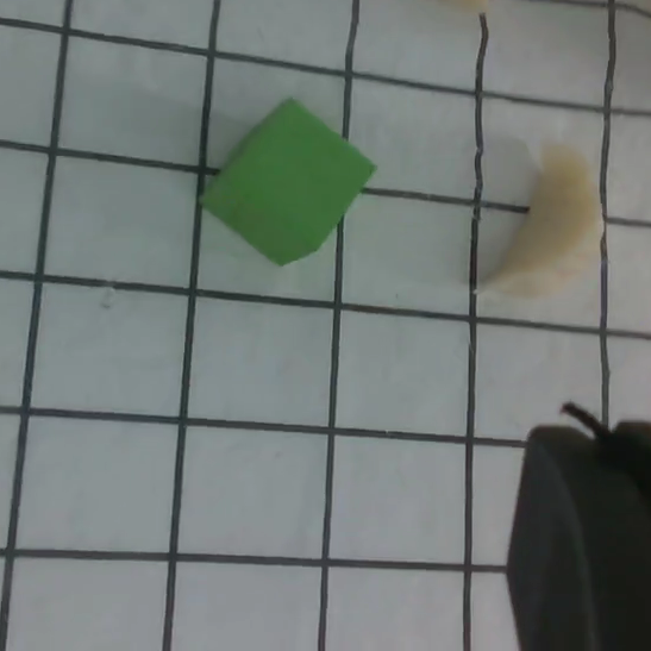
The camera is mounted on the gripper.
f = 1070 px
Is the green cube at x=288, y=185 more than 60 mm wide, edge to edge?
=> no
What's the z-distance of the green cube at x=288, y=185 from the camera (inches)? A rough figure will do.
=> 12 in
